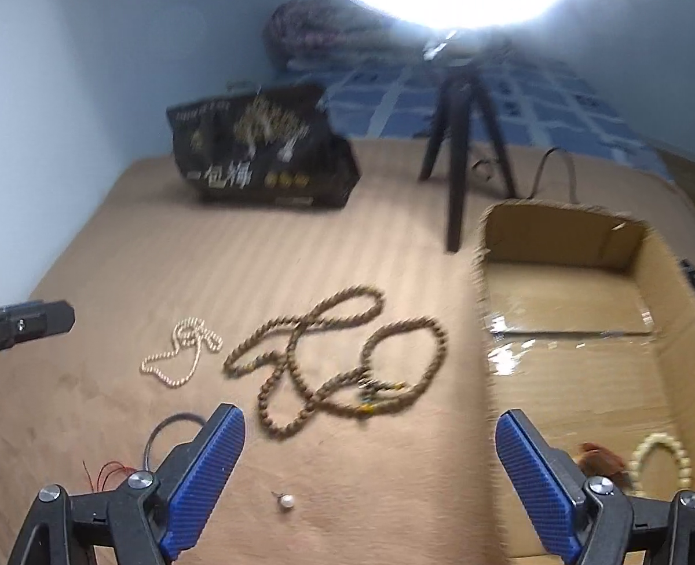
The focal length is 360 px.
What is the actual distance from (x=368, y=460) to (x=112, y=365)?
0.27 m

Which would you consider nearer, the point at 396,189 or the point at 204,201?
the point at 396,189

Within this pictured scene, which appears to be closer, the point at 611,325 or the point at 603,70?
the point at 611,325

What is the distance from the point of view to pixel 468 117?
28.2cm

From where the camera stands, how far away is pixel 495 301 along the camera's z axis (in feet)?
0.89

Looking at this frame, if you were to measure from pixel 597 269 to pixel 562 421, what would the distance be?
0.536ft

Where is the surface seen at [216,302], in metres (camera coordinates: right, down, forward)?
(-0.127, 0.018, 0.328)

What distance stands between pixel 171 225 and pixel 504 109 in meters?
0.64

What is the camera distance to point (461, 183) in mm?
311

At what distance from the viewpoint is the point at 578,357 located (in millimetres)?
224

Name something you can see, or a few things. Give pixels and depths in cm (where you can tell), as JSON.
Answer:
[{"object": "cardboard box", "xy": [670, 325], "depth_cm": 19.6}, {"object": "cream bracelet", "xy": [659, 460]}]

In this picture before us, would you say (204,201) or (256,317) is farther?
(204,201)

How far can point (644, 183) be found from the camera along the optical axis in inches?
15.16

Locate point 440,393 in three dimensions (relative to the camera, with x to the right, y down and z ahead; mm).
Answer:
(64, 76, 233)

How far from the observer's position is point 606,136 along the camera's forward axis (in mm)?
520

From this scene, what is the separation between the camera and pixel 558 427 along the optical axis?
0.631 feet

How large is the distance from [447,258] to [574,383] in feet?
0.53

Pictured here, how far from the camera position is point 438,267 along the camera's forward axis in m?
0.32
